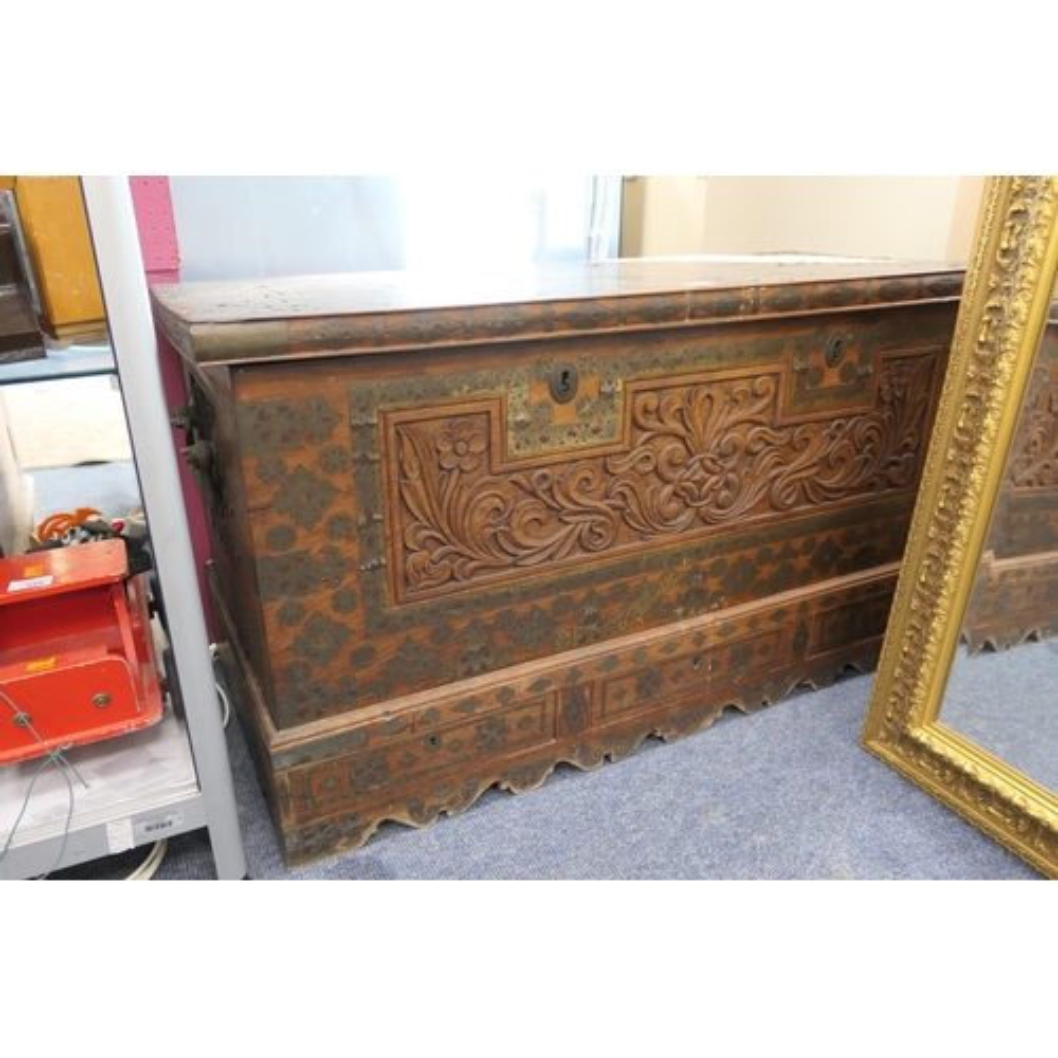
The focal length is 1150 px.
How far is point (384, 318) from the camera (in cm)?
146.4
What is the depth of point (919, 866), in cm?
167.5
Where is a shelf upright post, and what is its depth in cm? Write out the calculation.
Position in the image: (163, 500)
Opposite edges: (100, 176), (233, 874)
Size in pixels = √((233 - 100)² + (874 - 176)²) = 711 px
Physical size ≈ 86.2 cm
Distance from the camera = focal length · physical size / size in pixels = 1150 · 86.2 / 711 = 139.4 cm
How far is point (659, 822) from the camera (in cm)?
176.1
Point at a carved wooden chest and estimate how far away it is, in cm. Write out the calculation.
Position in the image: (546, 506)
Opposite edges: (216, 602), (934, 398)
Size in pixels = √((934 - 216)² + (602 - 398)²) = 746 px
Physical size ≈ 109.5 cm
Distance from the camera = focal length · physical size / size in pixels = 1150 · 109.5 / 746 = 168.8 cm
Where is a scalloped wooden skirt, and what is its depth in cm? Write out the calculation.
Position in the image: (546, 716)
Opposite edges: (261, 786), (883, 621)
Size in pixels = √((883 - 261)² + (786 - 621)²) = 644 px
Physical size ≈ 100.1 cm
Distance from the camera = focal length · physical size / size in pixels = 1150 · 100.1 / 644 = 178.8 cm
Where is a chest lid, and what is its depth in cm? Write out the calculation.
Position in the image: (525, 299)
Opposite edges: (157, 318), (957, 274)
Size in pixels = √((957 - 157)² + (318 - 274)²) = 801 px
Physical size ≈ 111.8 cm
Distance from the camera = focal length · physical size / size in pixels = 1150 · 111.8 / 801 = 160.5 cm
